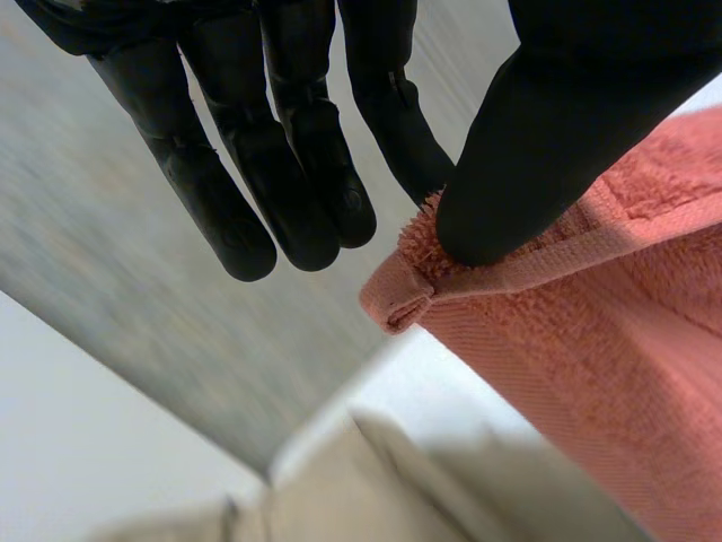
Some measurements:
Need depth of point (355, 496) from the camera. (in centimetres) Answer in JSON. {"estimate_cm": 31.1}
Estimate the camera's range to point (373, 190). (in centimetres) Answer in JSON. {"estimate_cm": 58.0}
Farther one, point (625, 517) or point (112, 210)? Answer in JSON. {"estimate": "point (112, 210)"}
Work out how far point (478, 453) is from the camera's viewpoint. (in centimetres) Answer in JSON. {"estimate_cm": 35.6}
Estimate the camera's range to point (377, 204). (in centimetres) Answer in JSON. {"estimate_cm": 58.5}
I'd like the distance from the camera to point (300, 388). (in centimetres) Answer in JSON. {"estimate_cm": 62.4}
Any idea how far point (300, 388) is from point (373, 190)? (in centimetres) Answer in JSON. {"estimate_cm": 29.3}
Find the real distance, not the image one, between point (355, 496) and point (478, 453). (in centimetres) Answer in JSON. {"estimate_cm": 10.9}
